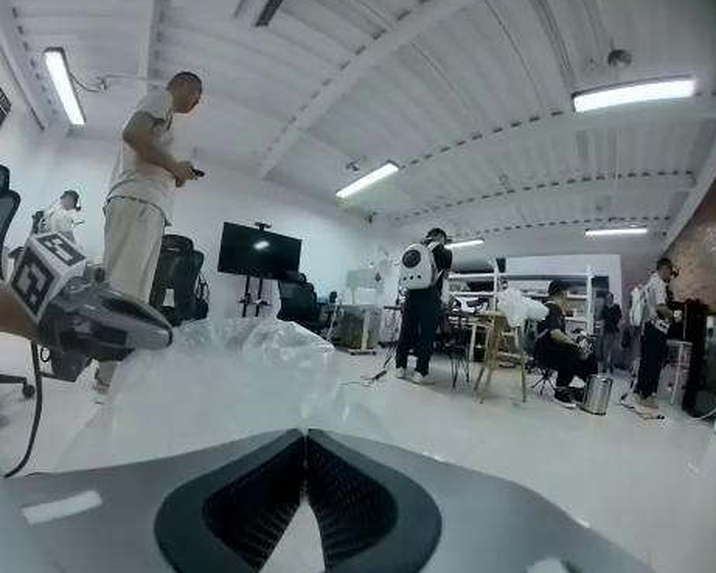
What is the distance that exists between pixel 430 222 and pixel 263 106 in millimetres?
3742

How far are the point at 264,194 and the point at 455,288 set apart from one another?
4671 millimetres

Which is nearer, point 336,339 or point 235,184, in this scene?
point 235,184

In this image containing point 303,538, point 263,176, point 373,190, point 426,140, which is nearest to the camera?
point 303,538

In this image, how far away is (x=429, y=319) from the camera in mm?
2147

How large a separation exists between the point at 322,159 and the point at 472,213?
2.988 metres

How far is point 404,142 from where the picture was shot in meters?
2.966

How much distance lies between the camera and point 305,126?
2514mm

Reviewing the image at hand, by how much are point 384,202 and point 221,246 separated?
311.9 centimetres

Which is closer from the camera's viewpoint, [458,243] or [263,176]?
[263,176]

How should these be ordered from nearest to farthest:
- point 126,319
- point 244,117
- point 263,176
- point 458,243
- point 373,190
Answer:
point 126,319 → point 244,117 → point 263,176 → point 373,190 → point 458,243

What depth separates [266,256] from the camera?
3200 millimetres

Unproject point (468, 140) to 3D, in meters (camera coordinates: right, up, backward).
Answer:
(1.439, 1.858, -2.769)

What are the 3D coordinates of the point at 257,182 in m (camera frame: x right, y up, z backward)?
(-1.574, 1.752, -3.510)

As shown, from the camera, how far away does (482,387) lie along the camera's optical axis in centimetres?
215.7

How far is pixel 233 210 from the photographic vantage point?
3.230 metres

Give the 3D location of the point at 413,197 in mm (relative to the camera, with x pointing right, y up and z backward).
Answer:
(1053, 1637, -4358)

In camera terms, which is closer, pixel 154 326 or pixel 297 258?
pixel 154 326

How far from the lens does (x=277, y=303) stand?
3.497 metres

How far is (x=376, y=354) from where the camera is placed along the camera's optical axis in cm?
356.9

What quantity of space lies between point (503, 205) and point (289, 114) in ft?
11.631

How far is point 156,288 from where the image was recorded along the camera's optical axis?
4.887ft

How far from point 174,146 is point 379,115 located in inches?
114.33
